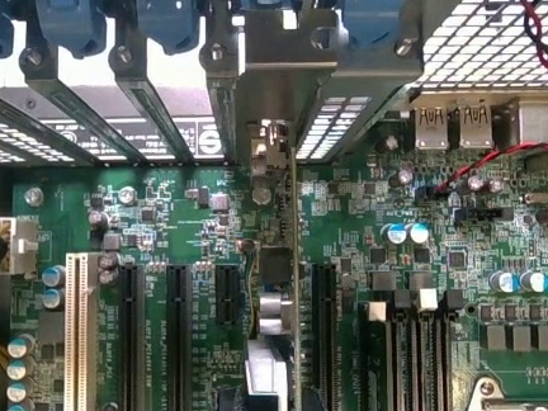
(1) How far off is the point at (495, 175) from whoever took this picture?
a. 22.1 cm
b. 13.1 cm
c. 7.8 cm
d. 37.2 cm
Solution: a
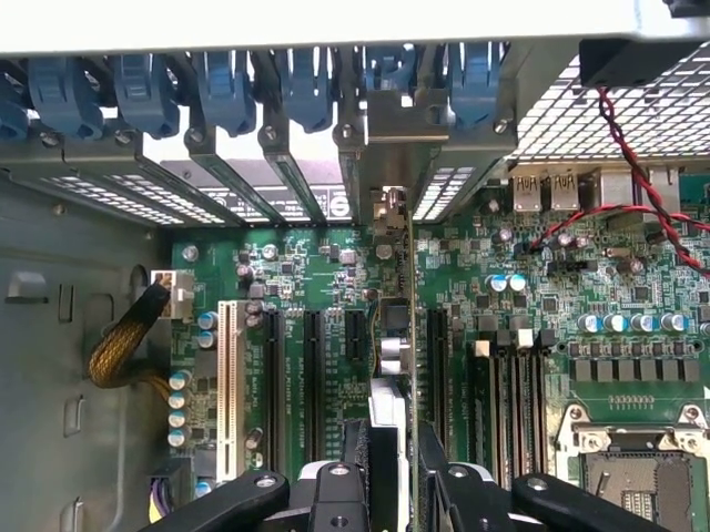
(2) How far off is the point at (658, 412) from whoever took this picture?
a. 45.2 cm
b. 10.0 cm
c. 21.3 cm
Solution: c
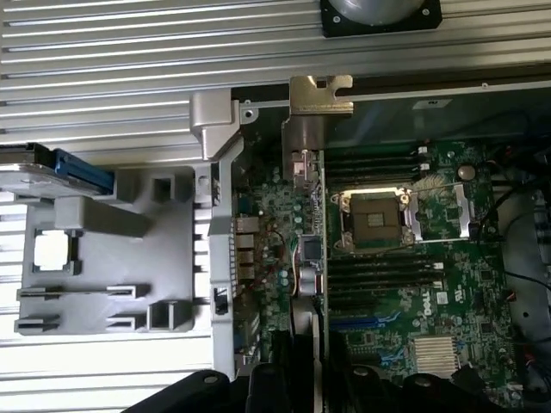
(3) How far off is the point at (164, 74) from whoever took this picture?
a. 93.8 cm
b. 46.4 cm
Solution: b
